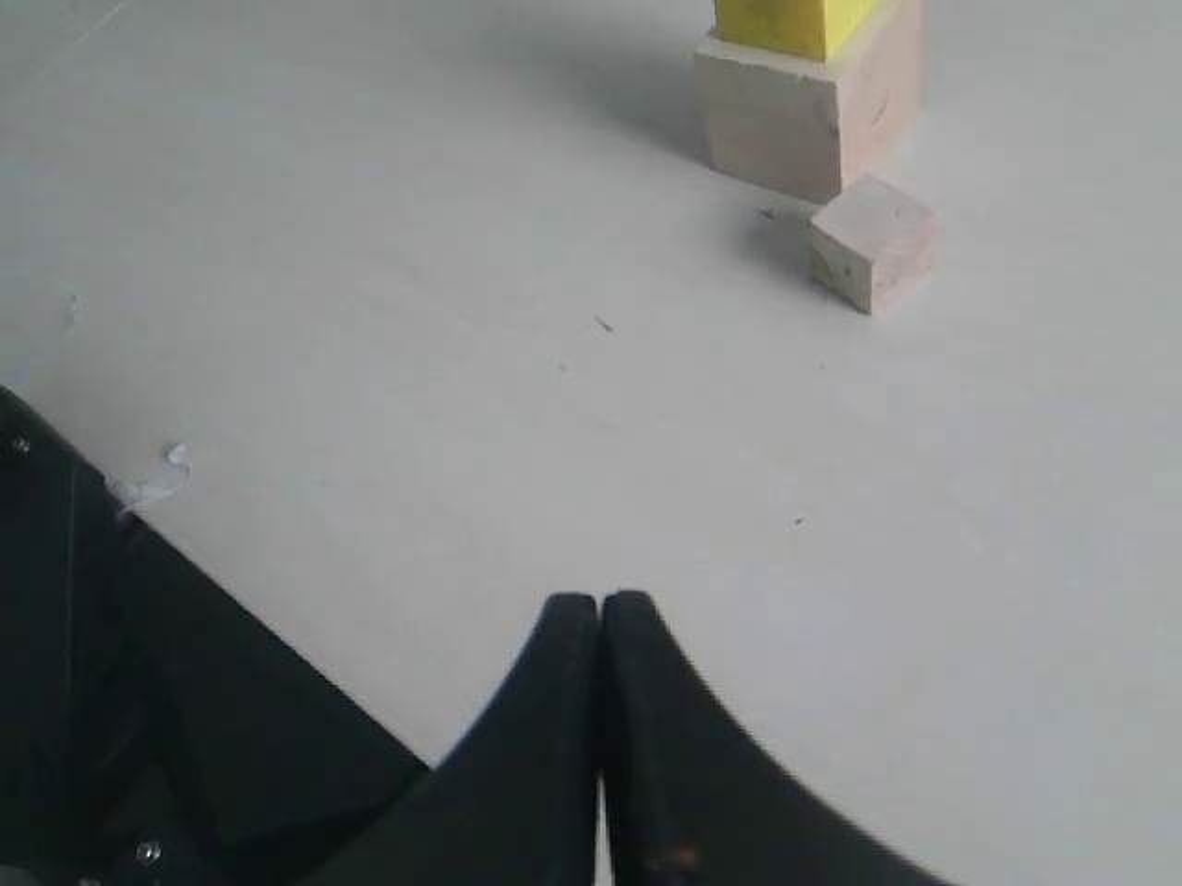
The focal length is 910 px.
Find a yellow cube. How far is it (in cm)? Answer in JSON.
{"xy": [809, 28], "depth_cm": 41.1}
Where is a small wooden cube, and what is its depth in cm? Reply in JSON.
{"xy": [872, 240], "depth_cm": 41.0}
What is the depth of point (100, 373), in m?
0.568
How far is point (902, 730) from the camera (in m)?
0.336
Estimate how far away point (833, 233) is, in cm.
41.9
